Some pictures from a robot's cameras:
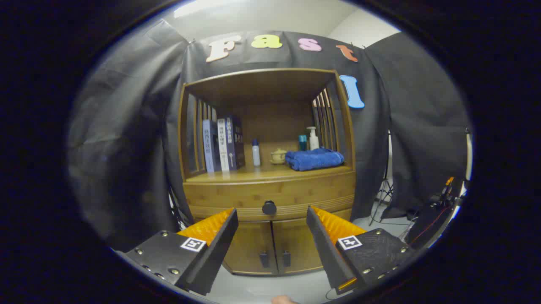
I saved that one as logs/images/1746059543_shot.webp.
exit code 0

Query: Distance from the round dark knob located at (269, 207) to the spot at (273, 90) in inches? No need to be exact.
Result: 21 inches.
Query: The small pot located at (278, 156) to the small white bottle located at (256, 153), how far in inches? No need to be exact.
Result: 4 inches.
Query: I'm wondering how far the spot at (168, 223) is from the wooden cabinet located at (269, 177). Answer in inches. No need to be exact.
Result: 42 inches.
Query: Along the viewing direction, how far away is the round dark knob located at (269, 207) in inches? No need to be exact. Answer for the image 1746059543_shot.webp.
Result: 13 inches.
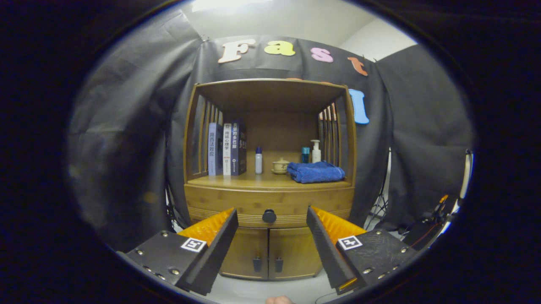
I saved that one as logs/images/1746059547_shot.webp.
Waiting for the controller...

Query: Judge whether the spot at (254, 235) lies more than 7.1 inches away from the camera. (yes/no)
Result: Yes.
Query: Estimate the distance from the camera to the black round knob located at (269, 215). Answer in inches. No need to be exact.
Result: 13 inches.
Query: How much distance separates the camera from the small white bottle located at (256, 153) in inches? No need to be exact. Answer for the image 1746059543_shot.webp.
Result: 26 inches.
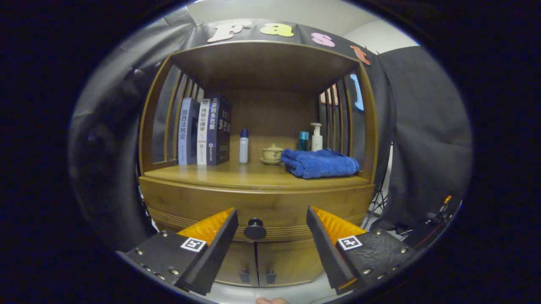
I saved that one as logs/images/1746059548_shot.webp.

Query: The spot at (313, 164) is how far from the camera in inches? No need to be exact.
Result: 12 inches.
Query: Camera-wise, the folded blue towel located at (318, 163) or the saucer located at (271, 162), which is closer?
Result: The folded blue towel.
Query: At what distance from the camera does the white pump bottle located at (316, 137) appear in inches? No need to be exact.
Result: 22 inches.
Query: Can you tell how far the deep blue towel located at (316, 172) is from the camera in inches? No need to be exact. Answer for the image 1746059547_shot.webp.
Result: 17 inches.
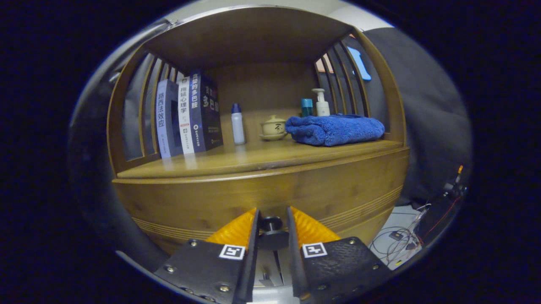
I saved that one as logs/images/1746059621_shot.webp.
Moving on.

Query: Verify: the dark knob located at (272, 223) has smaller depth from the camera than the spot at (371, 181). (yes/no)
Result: Yes.
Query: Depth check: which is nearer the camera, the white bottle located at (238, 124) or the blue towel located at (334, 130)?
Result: The blue towel.
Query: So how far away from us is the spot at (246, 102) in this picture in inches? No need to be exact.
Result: 22 inches.
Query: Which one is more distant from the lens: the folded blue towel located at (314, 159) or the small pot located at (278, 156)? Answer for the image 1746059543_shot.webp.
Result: The small pot.
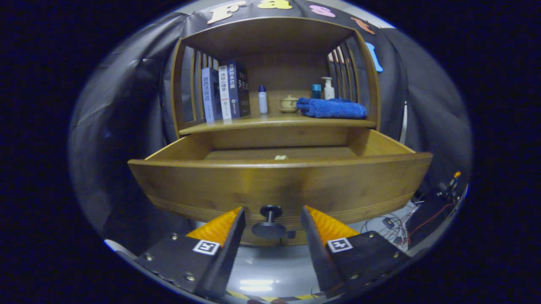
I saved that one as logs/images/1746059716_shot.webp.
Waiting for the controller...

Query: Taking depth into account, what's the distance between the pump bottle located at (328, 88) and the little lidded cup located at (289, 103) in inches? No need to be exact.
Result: 7 inches.
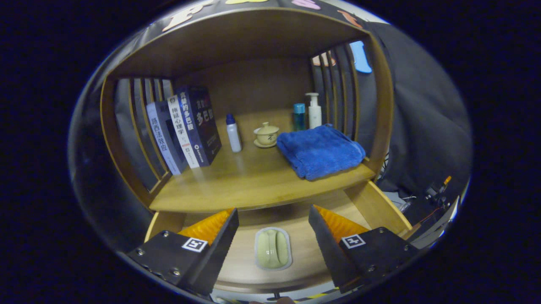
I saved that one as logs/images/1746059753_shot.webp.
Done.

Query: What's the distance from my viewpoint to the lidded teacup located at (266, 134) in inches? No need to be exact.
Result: 15 inches.
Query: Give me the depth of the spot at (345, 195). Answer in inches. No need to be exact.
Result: 13 inches.
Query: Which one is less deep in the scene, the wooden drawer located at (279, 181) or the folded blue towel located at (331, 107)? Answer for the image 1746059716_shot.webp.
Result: The wooden drawer.
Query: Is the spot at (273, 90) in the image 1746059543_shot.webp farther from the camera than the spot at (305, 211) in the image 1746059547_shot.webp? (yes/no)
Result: Yes.
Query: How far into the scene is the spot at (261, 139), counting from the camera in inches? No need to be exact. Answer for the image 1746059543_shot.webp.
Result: 34 inches.
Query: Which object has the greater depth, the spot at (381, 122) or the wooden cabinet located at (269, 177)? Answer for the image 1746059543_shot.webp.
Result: The spot at (381, 122).
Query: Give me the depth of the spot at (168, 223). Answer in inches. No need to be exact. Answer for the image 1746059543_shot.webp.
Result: 30 inches.
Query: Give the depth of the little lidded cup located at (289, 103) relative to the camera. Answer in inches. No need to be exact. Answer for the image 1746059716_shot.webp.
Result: 19 inches.
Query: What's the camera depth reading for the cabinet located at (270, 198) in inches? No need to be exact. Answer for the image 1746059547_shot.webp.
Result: 15 inches.
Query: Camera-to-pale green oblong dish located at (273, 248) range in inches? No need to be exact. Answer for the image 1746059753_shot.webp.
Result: 8 inches.
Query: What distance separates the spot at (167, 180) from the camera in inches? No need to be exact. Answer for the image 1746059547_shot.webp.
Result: 33 inches.
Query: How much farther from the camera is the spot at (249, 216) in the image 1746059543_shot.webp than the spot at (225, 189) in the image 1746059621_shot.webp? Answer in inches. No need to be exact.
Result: 10 inches.
